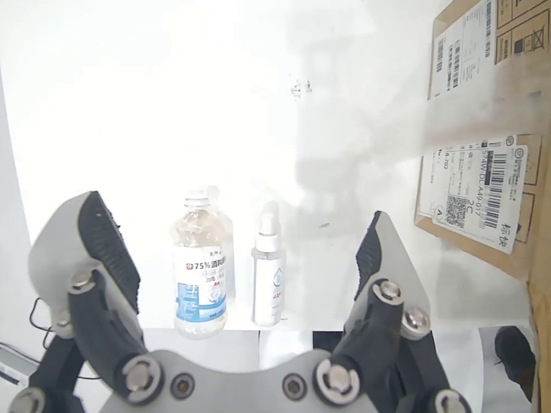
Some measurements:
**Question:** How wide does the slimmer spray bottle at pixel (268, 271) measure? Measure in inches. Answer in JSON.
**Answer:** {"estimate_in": 1.5}

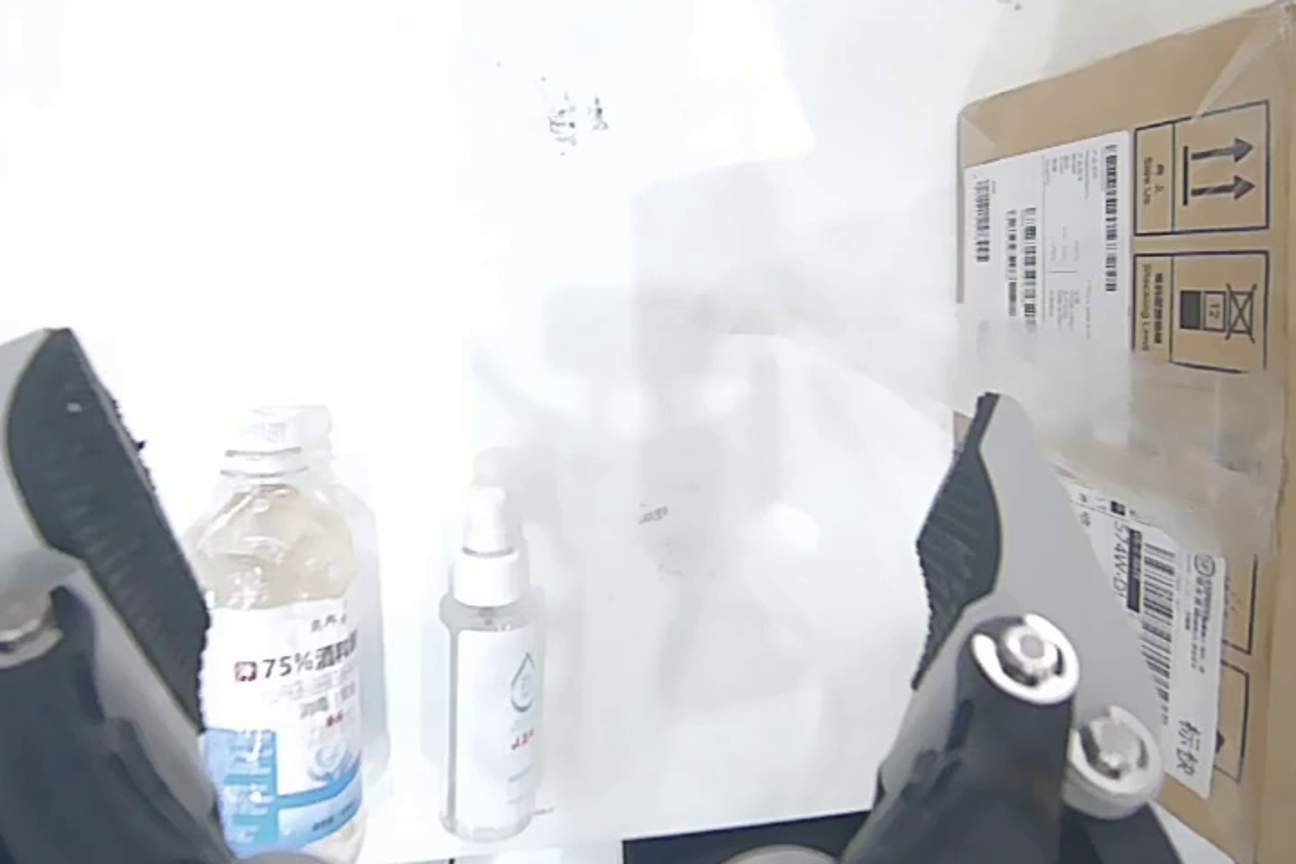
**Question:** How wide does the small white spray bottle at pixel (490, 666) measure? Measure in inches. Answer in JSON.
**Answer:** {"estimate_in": 1.4}

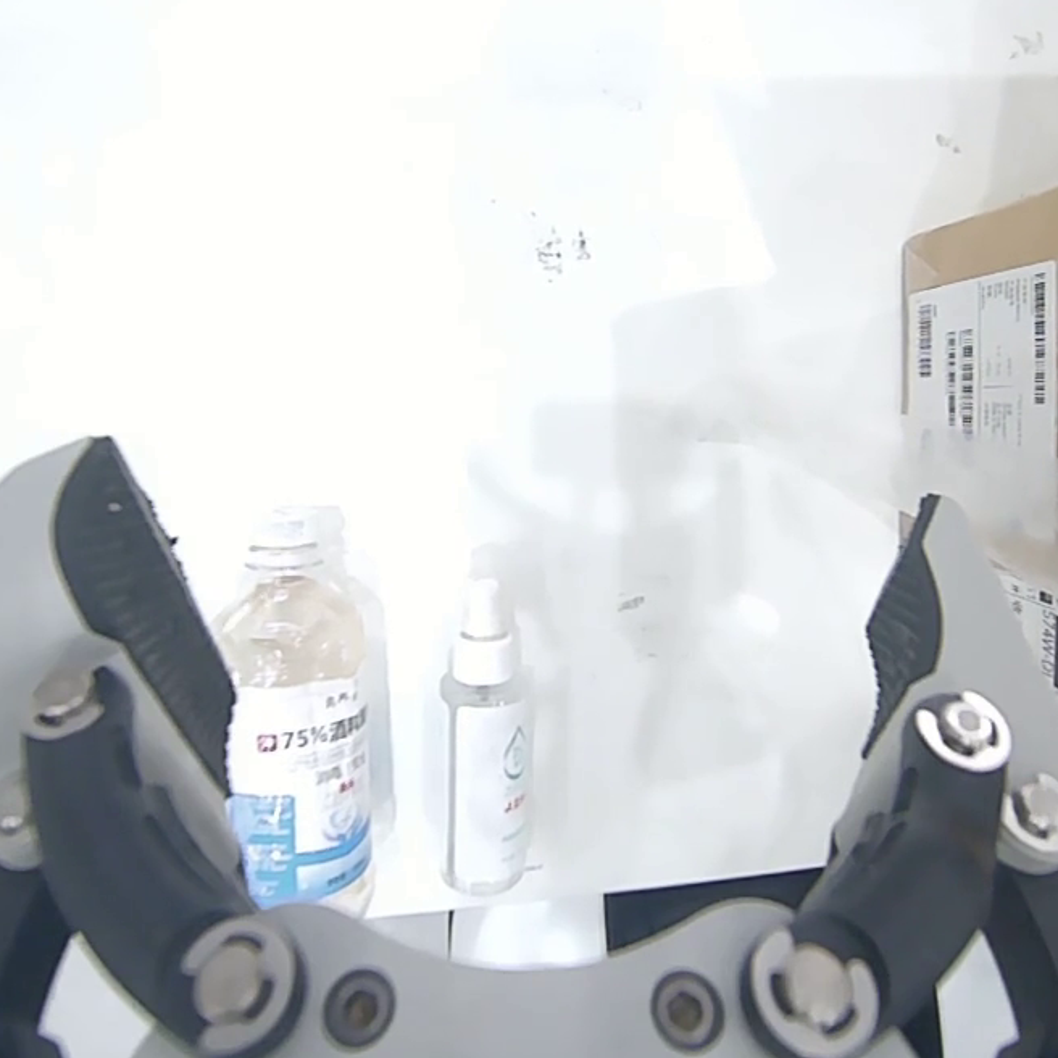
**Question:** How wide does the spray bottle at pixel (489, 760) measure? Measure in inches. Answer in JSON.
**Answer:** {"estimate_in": 1.5}

